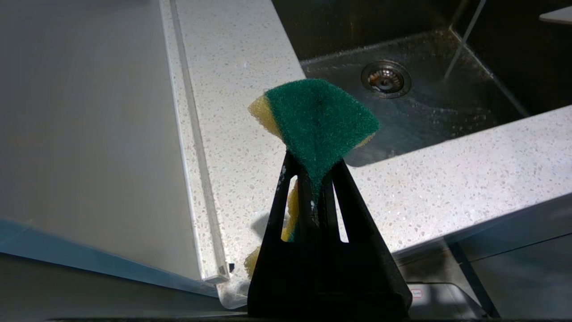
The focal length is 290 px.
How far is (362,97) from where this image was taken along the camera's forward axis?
665 mm

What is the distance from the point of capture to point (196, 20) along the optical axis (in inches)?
18.26

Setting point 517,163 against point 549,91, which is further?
point 549,91

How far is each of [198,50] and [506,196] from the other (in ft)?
1.438

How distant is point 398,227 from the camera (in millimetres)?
294

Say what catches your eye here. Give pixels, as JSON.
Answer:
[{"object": "sponge", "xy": [317, 120]}]

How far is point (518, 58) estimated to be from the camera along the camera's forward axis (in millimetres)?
619

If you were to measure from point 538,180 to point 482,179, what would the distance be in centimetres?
6.0

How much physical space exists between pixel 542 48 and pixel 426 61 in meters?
0.219

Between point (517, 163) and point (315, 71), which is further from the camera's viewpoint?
point (315, 71)

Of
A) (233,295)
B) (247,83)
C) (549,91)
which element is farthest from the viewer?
(549,91)

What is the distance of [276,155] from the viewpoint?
0.341m

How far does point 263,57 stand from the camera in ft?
1.386

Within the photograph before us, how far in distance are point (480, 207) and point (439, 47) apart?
1.921ft

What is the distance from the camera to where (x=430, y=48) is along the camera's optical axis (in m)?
0.733

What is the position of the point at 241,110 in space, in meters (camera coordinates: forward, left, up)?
(0.377, 0.058, 0.072)

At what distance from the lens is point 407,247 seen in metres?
0.286

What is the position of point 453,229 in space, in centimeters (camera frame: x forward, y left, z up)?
(29.2, -17.1, -6.5)
